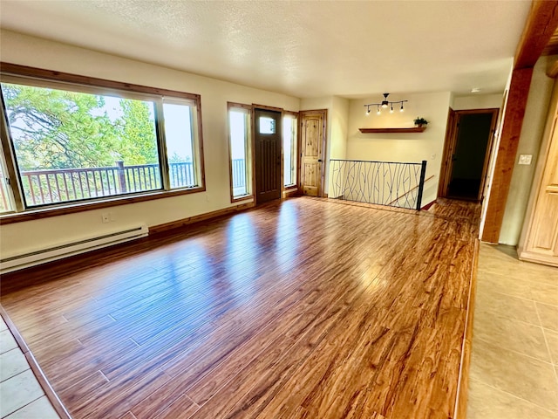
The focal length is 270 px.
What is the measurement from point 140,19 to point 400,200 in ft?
22.5

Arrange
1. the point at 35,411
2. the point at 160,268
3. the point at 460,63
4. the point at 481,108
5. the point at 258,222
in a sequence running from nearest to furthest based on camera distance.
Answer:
the point at 35,411 < the point at 160,268 < the point at 460,63 < the point at 258,222 < the point at 481,108

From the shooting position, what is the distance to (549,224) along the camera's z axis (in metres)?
3.08

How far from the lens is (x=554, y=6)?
1.82 meters

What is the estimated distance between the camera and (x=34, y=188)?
3.21 m

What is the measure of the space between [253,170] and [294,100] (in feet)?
7.54

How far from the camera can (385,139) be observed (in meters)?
7.04

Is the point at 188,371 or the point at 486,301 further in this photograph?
the point at 486,301

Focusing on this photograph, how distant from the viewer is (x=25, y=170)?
310cm

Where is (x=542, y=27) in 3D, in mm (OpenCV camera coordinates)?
(2095, -1444, 2162)

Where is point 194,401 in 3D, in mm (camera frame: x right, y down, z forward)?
(-472, 1074, 1528)

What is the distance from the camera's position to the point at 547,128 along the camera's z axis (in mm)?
3092

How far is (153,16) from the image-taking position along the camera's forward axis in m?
2.38

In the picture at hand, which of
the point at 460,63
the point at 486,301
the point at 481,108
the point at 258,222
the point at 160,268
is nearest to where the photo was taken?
the point at 486,301

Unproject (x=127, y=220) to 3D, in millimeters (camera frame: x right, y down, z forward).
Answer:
(-2191, 158, 3943)

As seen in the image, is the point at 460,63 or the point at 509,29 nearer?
the point at 509,29

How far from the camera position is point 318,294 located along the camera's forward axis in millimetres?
2582

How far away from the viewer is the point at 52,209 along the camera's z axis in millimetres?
3225

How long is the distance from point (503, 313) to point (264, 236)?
2837 millimetres

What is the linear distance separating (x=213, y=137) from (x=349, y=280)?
3.53m

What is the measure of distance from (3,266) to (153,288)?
5.64 ft

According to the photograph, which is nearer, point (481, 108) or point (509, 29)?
point (509, 29)

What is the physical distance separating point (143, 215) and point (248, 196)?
7.63 feet
